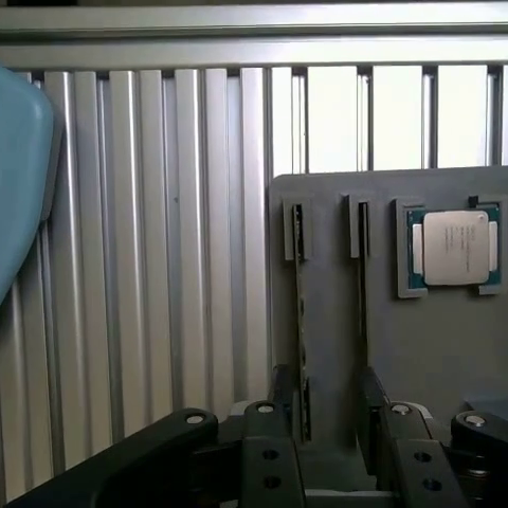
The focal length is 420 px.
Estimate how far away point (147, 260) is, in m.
0.260
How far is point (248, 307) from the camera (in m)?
0.261
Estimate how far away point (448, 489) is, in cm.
7.2
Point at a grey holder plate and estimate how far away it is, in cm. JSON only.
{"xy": [451, 346], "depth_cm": 25.4}
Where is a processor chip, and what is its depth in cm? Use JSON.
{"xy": [457, 256], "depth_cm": 23.7}
